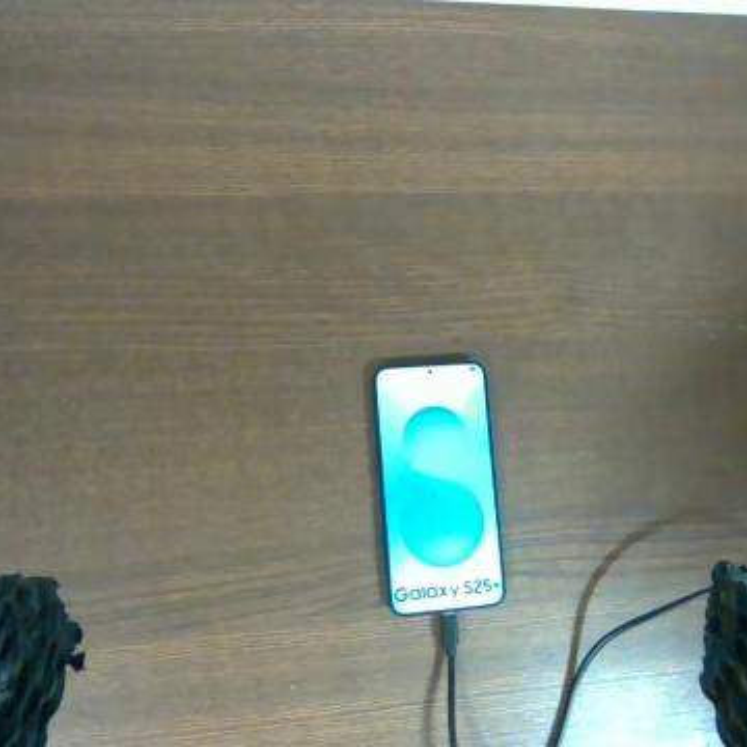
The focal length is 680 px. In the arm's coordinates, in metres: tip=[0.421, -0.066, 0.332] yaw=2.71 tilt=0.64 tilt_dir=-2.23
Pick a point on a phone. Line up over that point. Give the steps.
Phone: at (428, 395)
Spot straight below the gripper: (301, 514)
Error right in the image ≈ 0.080 m
Error up in the image ≈ 0.077 m
Image right, in the arm's axes = (cos(yaw), sin(yaw)) = (cos(2.71), sin(2.71)) = (-0.908, 0.418)
Image up, in the arm's axes = (-sin(yaw), cos(yaw)) = (-0.418, -0.908)
Move = error right × image right + error up × image up = 0.080 × (-0.908, 0.418) + 0.077 × (-0.418, -0.908) = (-0.105, -0.036) m
Goal = tip + move = (0.421, -0.066) + (-0.105, -0.036) = (0.316, -0.102) m
Length of the move = √((-0.105)² + (-0.036)²) = 0.111 m
Lined up before the move (within 0.02 m)? 0.111 ≥ 0.02, so no
